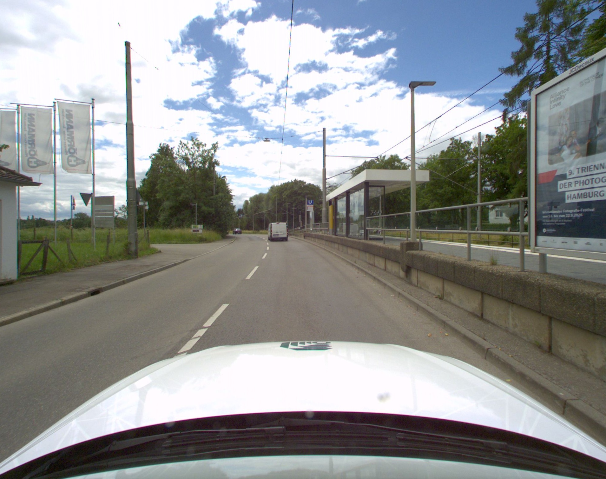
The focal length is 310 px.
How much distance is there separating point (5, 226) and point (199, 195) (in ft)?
99.8

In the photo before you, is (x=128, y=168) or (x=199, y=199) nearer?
(x=128, y=168)

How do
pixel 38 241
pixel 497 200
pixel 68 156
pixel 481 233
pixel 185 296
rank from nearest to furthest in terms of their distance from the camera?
pixel 497 200 < pixel 481 233 < pixel 185 296 < pixel 38 241 < pixel 68 156

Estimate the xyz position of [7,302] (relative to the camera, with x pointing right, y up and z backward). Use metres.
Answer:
(-6.03, -1.26, -6.31)

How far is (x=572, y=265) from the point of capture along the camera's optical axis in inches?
166

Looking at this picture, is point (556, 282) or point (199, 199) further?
point (199, 199)

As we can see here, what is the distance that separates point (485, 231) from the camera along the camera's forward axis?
4.61 m

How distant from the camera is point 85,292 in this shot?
7.48 m

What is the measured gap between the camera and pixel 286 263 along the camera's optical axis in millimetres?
12998

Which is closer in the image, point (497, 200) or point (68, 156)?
point (497, 200)

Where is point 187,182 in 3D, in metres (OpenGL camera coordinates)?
(-14.03, 6.89, -36.97)

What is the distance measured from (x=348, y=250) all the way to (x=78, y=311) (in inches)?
440

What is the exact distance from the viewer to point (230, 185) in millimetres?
48864

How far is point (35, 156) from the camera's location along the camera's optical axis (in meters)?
14.0

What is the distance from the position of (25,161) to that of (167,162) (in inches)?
904

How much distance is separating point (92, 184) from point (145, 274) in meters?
6.89

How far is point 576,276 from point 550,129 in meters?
1.60

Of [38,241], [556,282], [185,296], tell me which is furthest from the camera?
[38,241]

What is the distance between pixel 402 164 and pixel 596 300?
51393 mm

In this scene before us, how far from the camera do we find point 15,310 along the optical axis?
5.85m

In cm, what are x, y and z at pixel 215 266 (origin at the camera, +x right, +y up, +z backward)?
(-355, -107, -1247)

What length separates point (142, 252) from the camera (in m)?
15.6

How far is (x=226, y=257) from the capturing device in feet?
52.7
